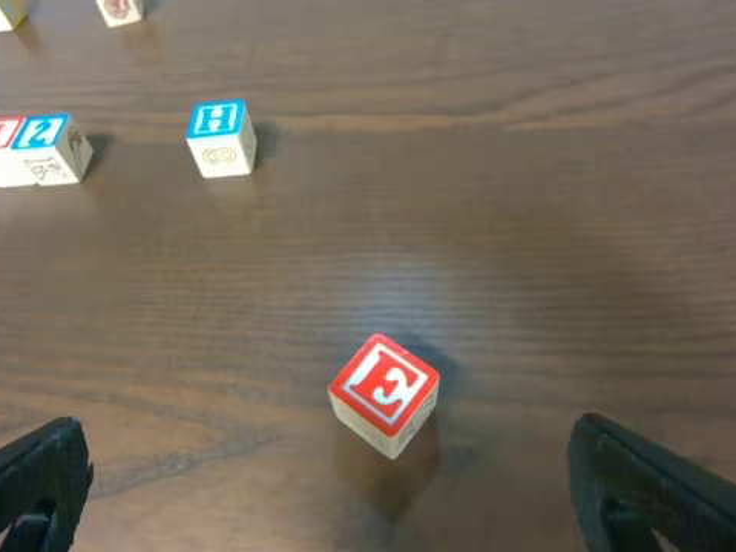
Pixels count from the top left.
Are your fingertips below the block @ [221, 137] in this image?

yes

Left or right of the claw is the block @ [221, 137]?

left

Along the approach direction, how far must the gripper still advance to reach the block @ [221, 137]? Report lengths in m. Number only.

0.204

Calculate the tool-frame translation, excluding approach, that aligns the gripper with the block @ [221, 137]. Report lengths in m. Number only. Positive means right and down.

(-0.055, -0.027)

